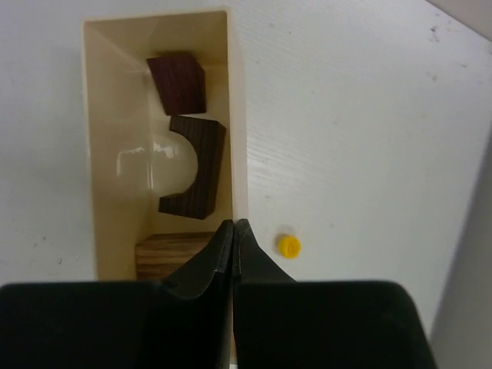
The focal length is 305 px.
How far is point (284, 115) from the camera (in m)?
0.25
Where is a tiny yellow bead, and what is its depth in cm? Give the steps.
Pixel: (288, 245)
Edges: (288, 234), (288, 258)
Apparent size = 258 − 234 = 24 px
Real size ≈ 2.0 cm
Distance = focal length × real size / apparent size = 305 × 2.0 / 24 = 25.4 cm
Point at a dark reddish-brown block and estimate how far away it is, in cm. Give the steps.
Pixel: (178, 83)
Edges: (155, 84), (205, 81)
Apparent size = √((205 − 155)² + (84 − 81)²) = 50 px
Real size ≈ 2.9 cm
Distance = focal length × real size / apparent size = 305 × 2.9 / 50 = 17.7 cm
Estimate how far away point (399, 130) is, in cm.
28.0
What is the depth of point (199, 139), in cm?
18.3
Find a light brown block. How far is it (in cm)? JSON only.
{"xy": [171, 253], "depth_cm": 17.3}
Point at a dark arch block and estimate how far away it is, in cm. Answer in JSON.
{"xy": [201, 166], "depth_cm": 18.4}
